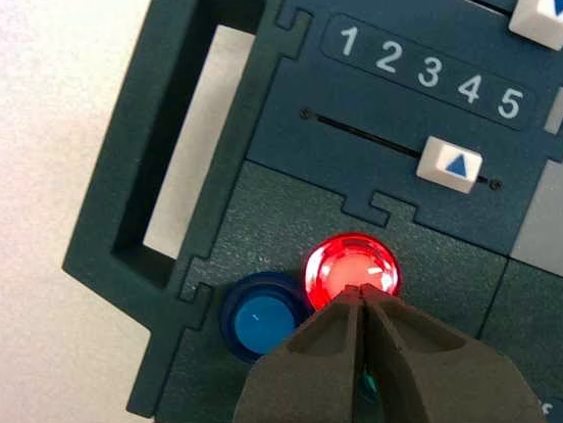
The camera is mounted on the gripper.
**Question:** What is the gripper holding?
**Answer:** The gripper isn't visibly holding anything; its dark fingers are together.

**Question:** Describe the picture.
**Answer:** A dark task board with a handle, push buttons and sliders lies on a pale surface, with a dark gripper reaching in from the bottom.

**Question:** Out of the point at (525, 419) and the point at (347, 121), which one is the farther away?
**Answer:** The point at (347, 121).

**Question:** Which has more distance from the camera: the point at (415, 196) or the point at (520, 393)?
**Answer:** The point at (415, 196).

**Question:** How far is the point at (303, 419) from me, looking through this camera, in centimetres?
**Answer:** 6.9 centimetres.

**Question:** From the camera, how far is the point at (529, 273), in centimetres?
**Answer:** 14.7 centimetres.

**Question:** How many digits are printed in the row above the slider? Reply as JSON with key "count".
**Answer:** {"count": 5}

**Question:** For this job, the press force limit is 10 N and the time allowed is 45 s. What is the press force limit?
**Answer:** 10 N

